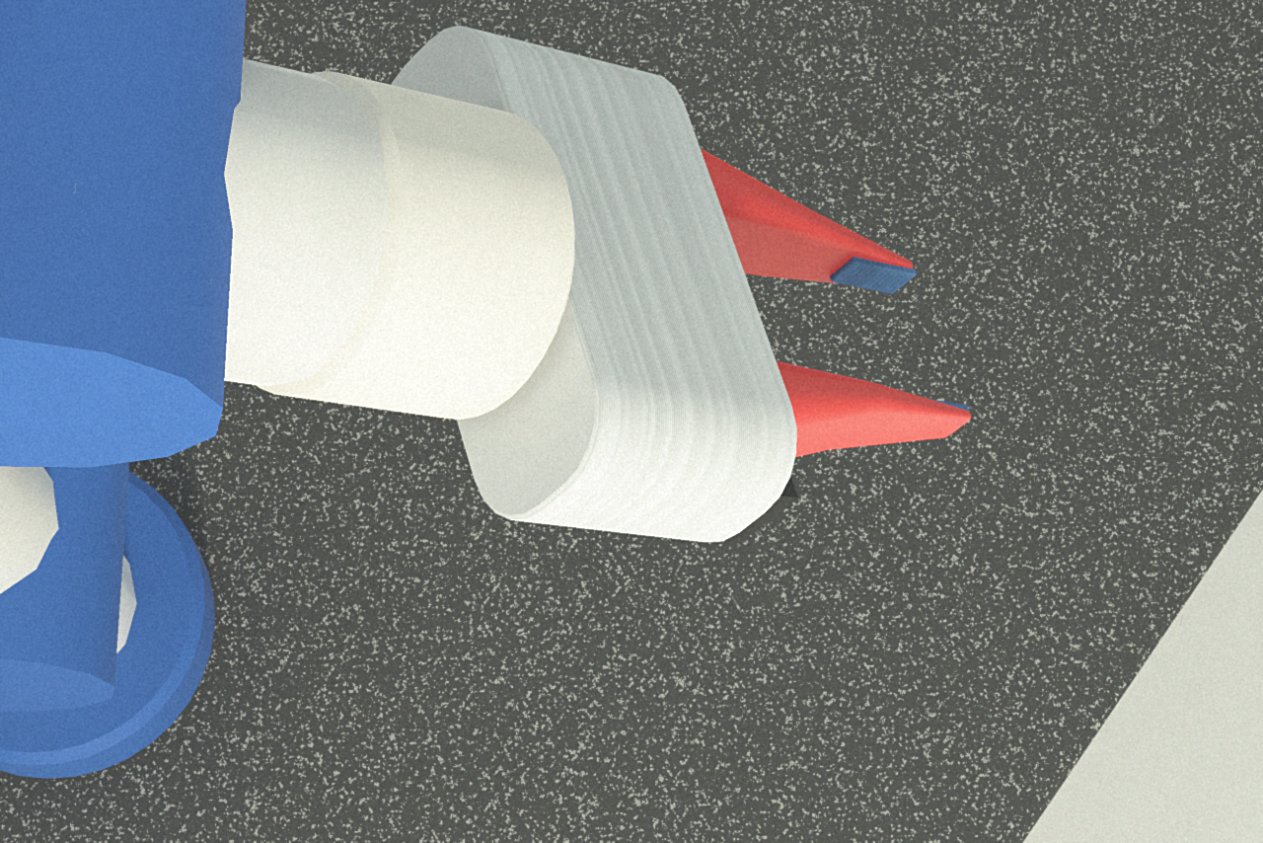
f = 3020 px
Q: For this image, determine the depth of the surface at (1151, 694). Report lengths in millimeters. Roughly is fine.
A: Looking through the camera, the surface at (1151, 694) is about 2046 mm away.
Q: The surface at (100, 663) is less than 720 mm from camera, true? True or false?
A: False
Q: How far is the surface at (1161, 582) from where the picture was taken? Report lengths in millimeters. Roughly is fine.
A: In camera coordinates, the surface at (1161, 582) has a depth of 1145 mm.
